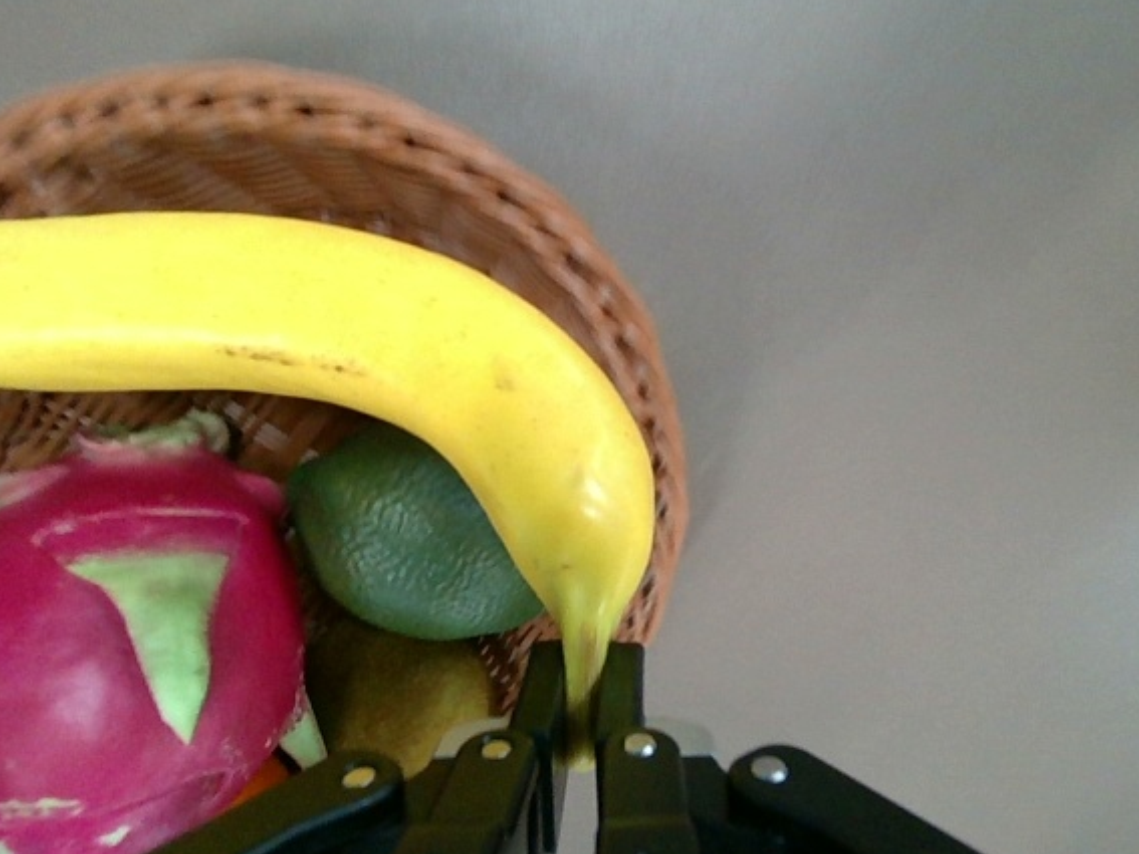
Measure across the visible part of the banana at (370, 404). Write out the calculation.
True size: about 14.7 cm
Edges: (38, 219), (648, 560)
Size in pixels = sqrt((648 - 38)^2 + (560 - 219)^2) = 699 px
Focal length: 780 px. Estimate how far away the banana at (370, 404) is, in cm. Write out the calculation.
Distance from the camera = focal length * true size / size in pixels = 780 * 14.7 / 699 = 16.4 cm
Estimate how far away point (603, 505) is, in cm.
15.2
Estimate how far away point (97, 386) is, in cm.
16.4
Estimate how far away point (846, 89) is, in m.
0.28
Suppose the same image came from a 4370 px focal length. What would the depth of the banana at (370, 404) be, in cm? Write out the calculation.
Distance from the camera = focal length * true size / size in pixels = 4370 * 14.7 / 699 = 91.9 cm
